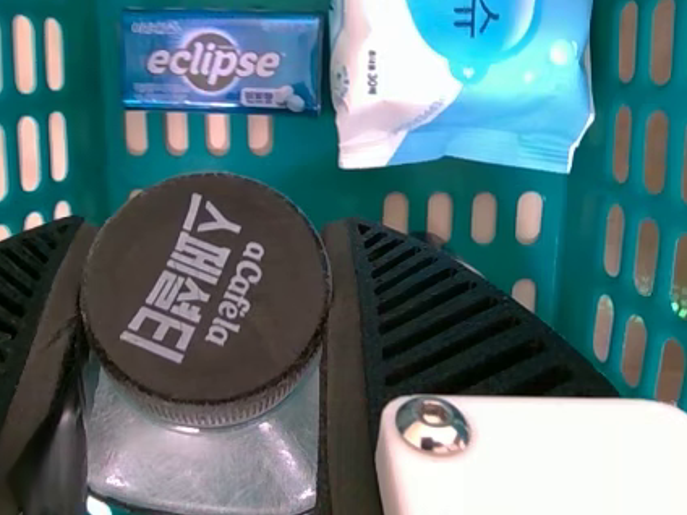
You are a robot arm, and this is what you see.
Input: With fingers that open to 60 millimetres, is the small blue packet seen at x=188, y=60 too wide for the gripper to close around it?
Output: No.
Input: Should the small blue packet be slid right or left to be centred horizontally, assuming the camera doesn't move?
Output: Right.
